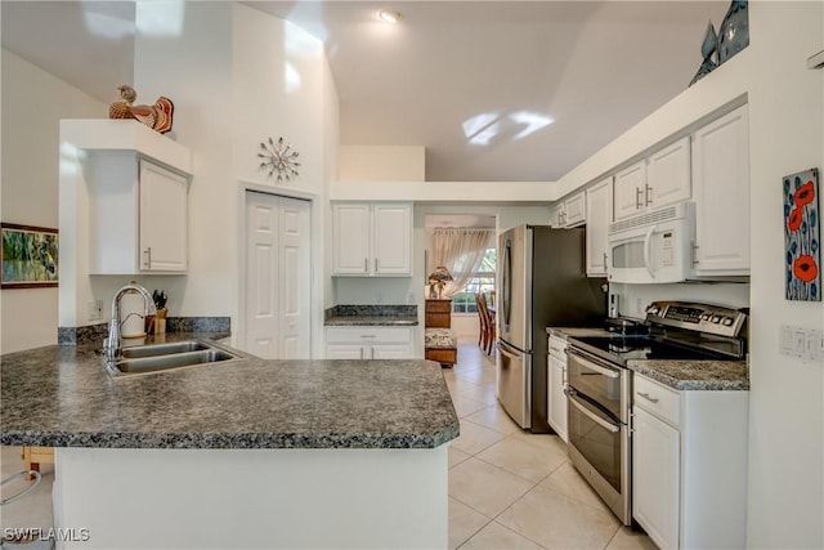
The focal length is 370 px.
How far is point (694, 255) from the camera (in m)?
1.97
